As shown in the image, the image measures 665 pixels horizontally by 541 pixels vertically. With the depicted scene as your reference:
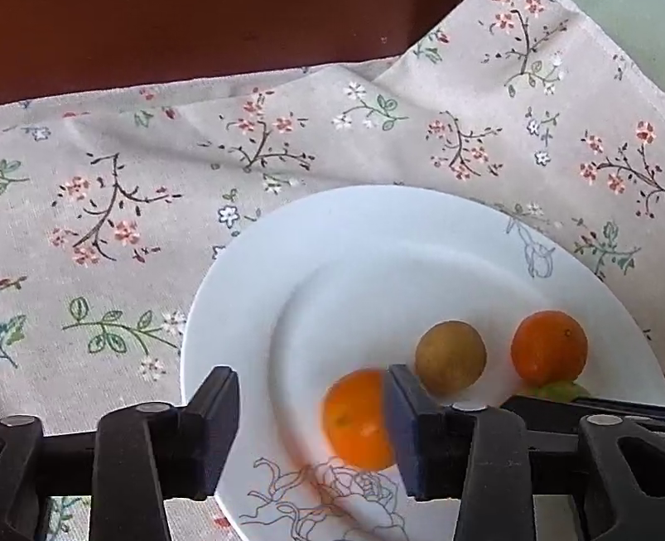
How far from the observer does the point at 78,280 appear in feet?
0.742

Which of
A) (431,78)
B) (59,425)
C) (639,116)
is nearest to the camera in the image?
(59,425)

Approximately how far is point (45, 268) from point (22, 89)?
0.325 feet

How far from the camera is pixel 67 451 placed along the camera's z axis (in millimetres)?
92

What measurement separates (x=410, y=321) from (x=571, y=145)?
15.6cm

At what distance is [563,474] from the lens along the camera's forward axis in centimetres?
9.5

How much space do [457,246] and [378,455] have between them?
121 millimetres

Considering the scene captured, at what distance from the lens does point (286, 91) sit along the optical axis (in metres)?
0.334

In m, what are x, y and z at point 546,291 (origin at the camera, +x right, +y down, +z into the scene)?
(0.101, 0.011, 0.280)

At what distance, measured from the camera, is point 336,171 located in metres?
0.310

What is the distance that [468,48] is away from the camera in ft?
1.111

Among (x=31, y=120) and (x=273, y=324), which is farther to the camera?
(x=31, y=120)

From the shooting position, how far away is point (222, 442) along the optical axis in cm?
11.9

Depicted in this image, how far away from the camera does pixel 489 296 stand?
0.901ft

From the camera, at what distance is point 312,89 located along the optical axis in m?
0.336

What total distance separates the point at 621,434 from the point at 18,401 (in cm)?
18.2

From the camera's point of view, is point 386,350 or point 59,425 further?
point 386,350

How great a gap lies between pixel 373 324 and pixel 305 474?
0.244 ft

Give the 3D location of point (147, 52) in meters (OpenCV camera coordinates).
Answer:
(-0.092, -0.107, 0.283)

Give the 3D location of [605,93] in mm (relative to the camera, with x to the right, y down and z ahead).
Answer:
(148, -93, 300)

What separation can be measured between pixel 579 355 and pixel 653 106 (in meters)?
0.138

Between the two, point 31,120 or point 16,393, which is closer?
point 16,393

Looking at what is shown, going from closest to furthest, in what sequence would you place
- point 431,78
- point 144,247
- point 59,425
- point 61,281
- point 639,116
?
point 59,425 < point 61,281 < point 144,247 < point 639,116 < point 431,78
